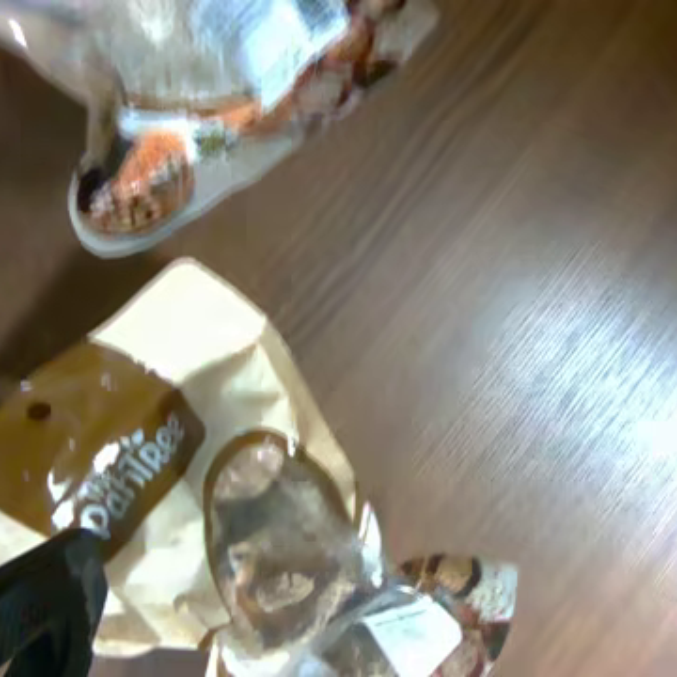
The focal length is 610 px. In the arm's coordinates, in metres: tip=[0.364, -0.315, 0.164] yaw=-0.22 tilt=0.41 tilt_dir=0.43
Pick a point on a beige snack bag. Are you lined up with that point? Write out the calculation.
Beige snack bag: pixel (93, 452)
Where the gripper would land: (279, 357)
Offset right in the image ≈ -0.067 m
Offset up in the image ≈ -0.030 m
Image right, in the arm's axes = (cos(yaw), sin(yaw)) = (cos(-0.22), sin(-0.22)) = (0.976, -0.218)
Image up, in the arm's axes = (-sin(yaw), cos(yaw)) = (0.218, 0.976)
Move = offset right * image right + offset up * image up = -0.067 * (0.976, -0.218) + (-0.030) * (0.218, 0.976) = (-0.072, -0.015) m
Goal = tip + move = (0.364, -0.315) + (-0.072, -0.015) = (0.292, -0.330) m
Distance to move = sqrt((-0.072)^2 + (-0.015)^2) = 0.074 m
Lined up (within 0.02 m)? 0.074 >= 0.02, so no
